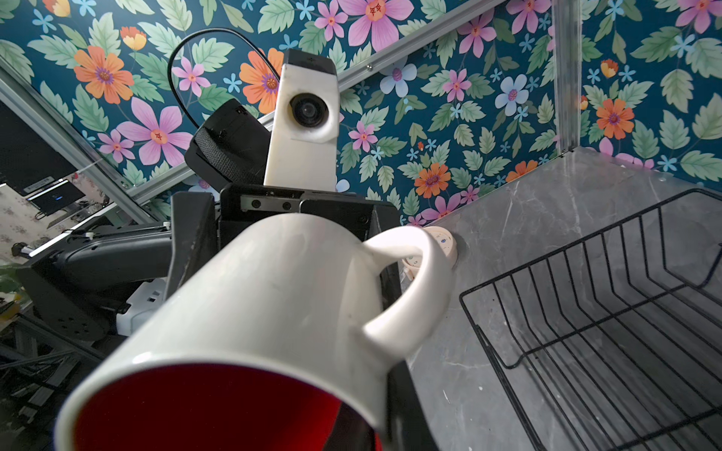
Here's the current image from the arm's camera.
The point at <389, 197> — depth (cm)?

The point at <389, 197> sits about 70.4 cm away.

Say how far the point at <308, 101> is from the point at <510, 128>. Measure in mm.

Looks like 681 mm.

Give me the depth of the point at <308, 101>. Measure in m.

It's about 0.139 m away.

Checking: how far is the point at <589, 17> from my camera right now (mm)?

It's roughly 525 mm from the lens.

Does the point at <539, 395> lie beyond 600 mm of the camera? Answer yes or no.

No

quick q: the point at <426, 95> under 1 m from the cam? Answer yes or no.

Yes

